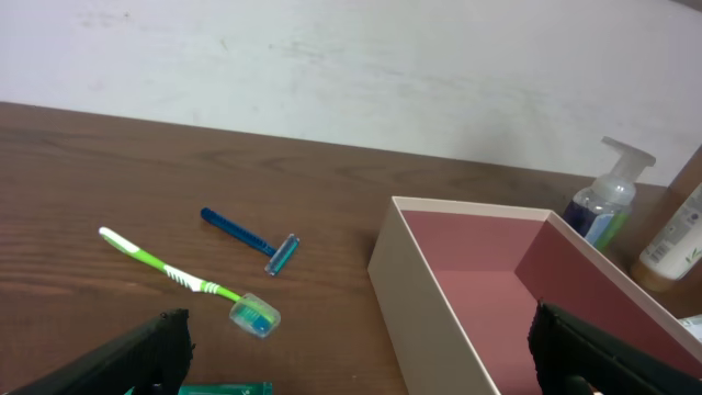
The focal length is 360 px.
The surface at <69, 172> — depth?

It's roughly 40.3 cm from the lens.

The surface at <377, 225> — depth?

It's roughly 45.5 cm from the lens.

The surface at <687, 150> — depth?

It's roughly 82.6 cm from the lens.

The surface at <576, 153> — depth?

It's roughly 76.3 cm from the lens.

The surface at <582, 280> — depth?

It's roughly 33.6 cm from the lens.

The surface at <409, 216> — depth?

It's roughly 35.3 cm from the lens.

